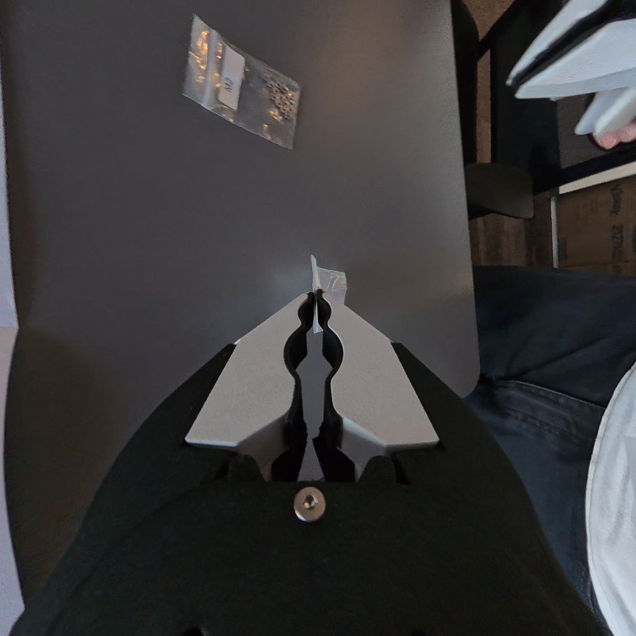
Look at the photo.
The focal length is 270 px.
Prompt: Please tell me the depth of the spot at (153,260) as seen from the camera. [inches] Return JSON.
Response: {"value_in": 5.5}

Prompt: Please compare the spot at (478,11) and the spot at (148,203) and say which is nearer to the camera. Return JSON.
Response: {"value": "spot at (148,203)"}

Prompt: Checking: how far is the spot at (590,554) from my camera right now? [inches] Return JSON.
Response: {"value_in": 9.6}

Prompt: Which sits in front relative to the camera, the spot at (548,384) or the spot at (211,247)? Return JSON.
Response: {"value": "spot at (211,247)"}

